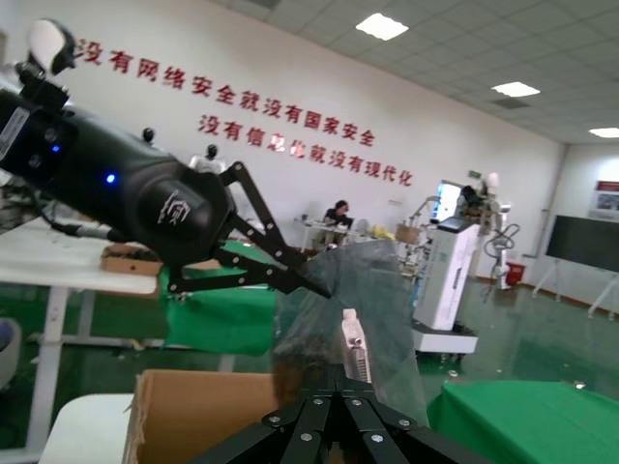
**Question:** What's the z-distance of the point at (249, 326) from the camera (metres)? Tell me briefly.
**Answer:** 1.40 meters, roughly.

**Question:** Any idea how far the point at (511, 53) is from the point at (175, 65) (metres)? Tell me briefly.
**Answer:** Approximately 4.92 meters.

**Question:** The point at (507, 126) — depth (metres)? Tell me briefly.
**Answer:** 7.72 meters or so.

**Question:** Pick the farther one: the point at (511, 53) or the point at (13, 304). Tell me briefly.
**Answer:** The point at (511, 53) is farther.

**Question:** Let me know the depth of the point at (468, 228). (Unit: metres) Tell me briefly.
**Answer:** Estimated at 3.06 meters.

**Question:** what is distance of the point at (175, 65) to the camera
(Unit: metres) Tell me briefly.
**Answer:** Depth: 5.90 meters.

